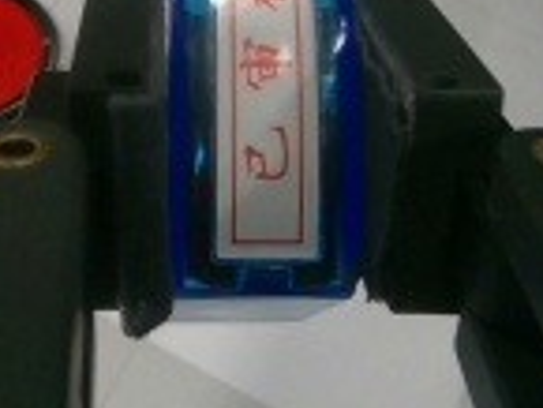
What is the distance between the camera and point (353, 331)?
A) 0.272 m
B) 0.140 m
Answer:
A) 0.272 m
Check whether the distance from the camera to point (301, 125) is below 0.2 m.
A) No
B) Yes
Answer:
B) Yes
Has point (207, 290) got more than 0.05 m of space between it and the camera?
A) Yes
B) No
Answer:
A) Yes
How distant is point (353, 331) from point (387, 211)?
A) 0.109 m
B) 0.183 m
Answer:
B) 0.183 m
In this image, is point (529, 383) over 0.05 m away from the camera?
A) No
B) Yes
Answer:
B) Yes
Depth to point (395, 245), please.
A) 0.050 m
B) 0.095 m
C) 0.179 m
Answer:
B) 0.095 m
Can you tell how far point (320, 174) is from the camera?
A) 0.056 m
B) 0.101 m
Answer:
B) 0.101 m
